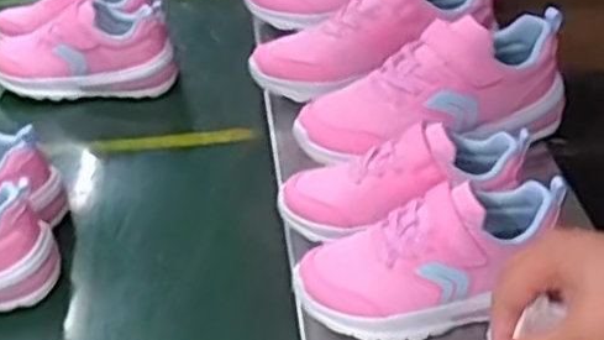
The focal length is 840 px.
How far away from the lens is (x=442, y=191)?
0.60m

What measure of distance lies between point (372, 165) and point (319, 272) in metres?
0.11

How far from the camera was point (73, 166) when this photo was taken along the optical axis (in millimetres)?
851

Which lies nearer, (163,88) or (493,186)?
(493,186)

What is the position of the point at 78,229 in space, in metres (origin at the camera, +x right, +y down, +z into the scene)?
(-0.206, 0.055, 0.787)

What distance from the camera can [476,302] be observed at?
0.61 m

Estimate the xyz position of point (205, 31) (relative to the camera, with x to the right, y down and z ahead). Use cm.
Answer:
(-12.0, -17.3, 105.1)

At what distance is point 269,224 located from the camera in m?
0.77

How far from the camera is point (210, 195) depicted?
813 millimetres

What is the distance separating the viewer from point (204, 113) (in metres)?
0.94

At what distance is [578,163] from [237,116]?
1.19m

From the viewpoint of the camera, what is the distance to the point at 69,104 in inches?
36.92

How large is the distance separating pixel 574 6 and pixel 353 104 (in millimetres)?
940

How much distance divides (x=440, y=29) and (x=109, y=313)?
1.252 feet

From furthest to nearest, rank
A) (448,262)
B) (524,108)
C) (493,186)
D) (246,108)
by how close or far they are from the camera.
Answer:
(246,108) > (524,108) > (493,186) > (448,262)

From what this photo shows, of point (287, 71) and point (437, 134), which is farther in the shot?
point (287, 71)

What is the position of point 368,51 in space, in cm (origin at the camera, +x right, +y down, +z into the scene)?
(6.7, -11.9, 83.9)

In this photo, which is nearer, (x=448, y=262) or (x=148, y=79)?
(x=448, y=262)

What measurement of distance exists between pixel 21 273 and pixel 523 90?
461 mm

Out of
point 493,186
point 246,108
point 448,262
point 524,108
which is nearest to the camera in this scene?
point 448,262

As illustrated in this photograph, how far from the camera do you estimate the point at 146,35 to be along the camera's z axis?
90.3cm

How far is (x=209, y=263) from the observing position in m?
0.74

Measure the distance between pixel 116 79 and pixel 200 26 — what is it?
7.16 inches
